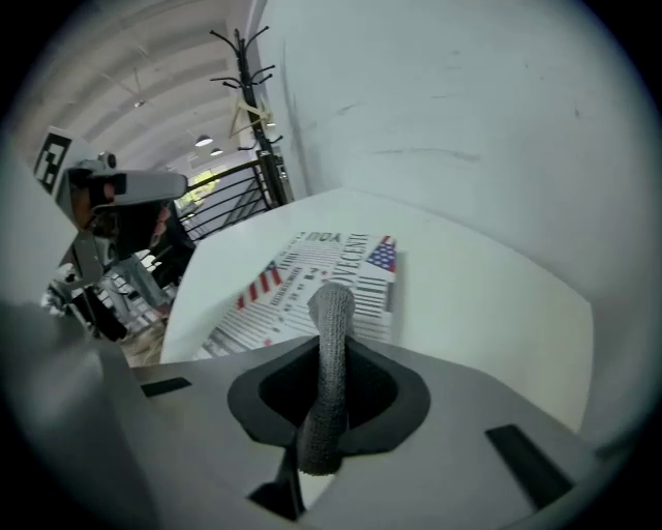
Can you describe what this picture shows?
A wrist camera looks past a grey gripper finger at a printed item with American flag designs on a white table, with a black coat stand, a railing and some robotic equipment in the background.
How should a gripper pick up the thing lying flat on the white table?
gently, by an edge, without creasing it
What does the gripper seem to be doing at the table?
reaching toward a printed item
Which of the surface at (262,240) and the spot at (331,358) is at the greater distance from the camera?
The surface at (262,240).
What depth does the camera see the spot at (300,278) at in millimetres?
181 mm.
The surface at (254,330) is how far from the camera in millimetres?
135 mm.
